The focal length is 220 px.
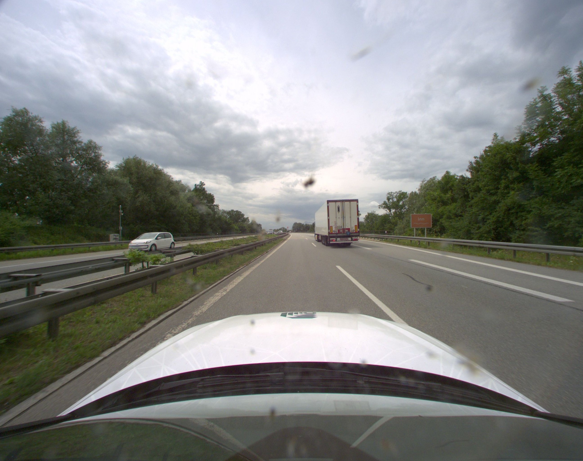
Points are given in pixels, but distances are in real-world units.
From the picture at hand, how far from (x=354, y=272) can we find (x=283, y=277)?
268 centimetres

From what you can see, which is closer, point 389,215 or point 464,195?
point 464,195

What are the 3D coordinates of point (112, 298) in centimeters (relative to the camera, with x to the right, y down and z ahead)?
(-287, 107, 343)

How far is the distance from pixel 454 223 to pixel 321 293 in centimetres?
1728

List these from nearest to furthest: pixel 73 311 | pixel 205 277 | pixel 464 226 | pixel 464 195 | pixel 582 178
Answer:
pixel 73 311, pixel 205 277, pixel 582 178, pixel 464 226, pixel 464 195

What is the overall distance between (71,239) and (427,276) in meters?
31.6

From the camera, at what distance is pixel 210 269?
26.9ft

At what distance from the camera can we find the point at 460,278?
22.2 feet

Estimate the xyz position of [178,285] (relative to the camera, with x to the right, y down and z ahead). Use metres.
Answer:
(-3.11, 1.46, 5.78)

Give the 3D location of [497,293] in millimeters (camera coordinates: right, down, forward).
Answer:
(4773, 1490, 5151)

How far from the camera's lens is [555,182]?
1186cm

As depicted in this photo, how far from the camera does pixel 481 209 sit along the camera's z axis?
1582 centimetres

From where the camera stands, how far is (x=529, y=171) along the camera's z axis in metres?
14.3

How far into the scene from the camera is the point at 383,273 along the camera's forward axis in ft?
25.2

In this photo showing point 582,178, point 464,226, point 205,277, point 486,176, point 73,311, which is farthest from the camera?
point 464,226

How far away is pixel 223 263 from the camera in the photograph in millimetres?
9226

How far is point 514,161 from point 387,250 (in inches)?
372

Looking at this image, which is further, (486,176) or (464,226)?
(464,226)

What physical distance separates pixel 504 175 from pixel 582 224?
5.60 metres

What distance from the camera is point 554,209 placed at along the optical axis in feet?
37.5

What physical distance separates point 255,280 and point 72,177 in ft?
98.9

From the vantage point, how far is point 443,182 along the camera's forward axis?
2469 cm

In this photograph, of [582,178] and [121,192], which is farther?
[121,192]
